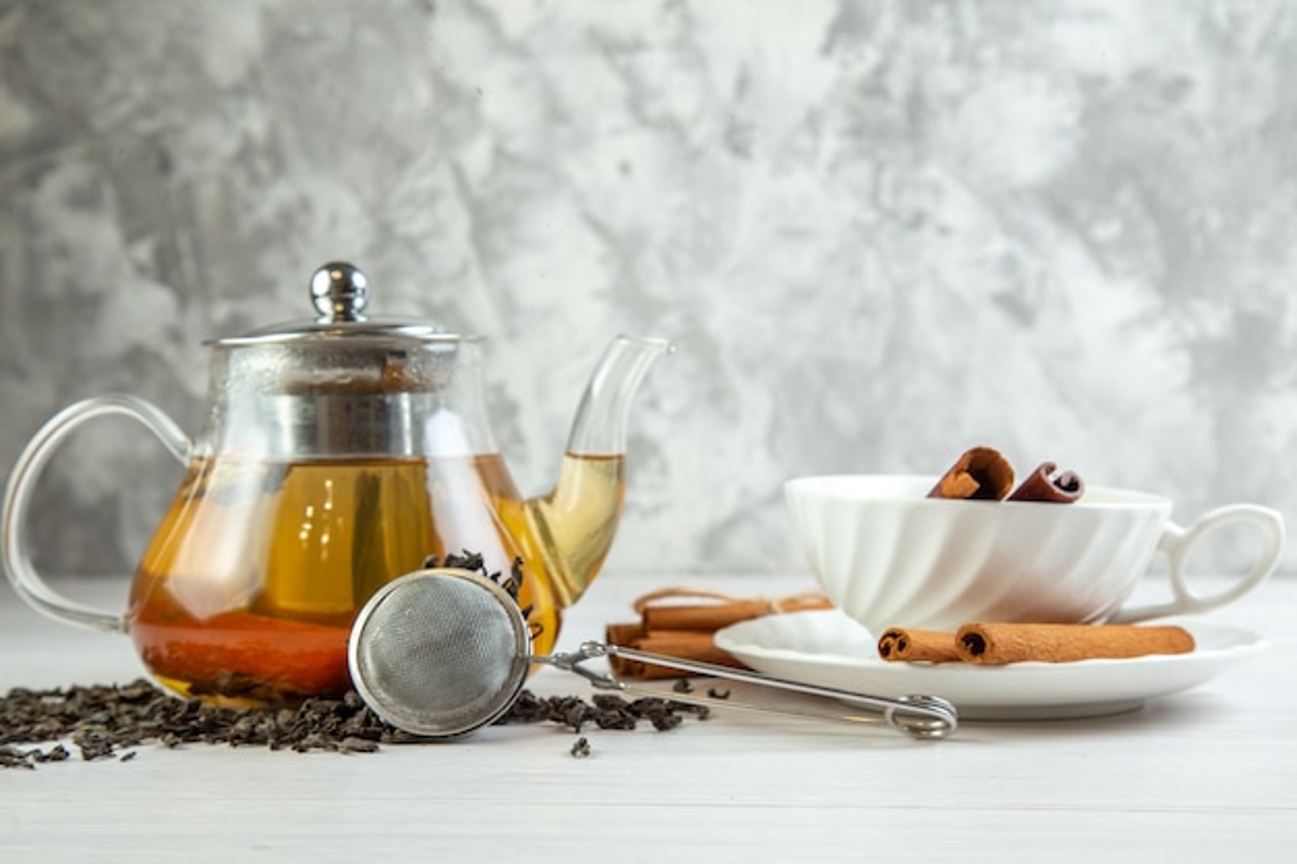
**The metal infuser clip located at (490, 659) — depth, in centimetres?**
Maybe 66.0 cm.

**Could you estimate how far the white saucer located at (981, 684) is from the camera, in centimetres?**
Approximately 65.2 cm.

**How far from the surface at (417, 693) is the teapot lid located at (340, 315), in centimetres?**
I get 11.6 cm.

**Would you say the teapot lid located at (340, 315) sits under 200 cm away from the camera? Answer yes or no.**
Yes

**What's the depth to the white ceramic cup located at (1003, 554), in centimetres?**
Maybe 69.0 cm.

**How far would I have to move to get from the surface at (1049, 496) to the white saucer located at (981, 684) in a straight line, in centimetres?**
Roughly 6.8 cm.

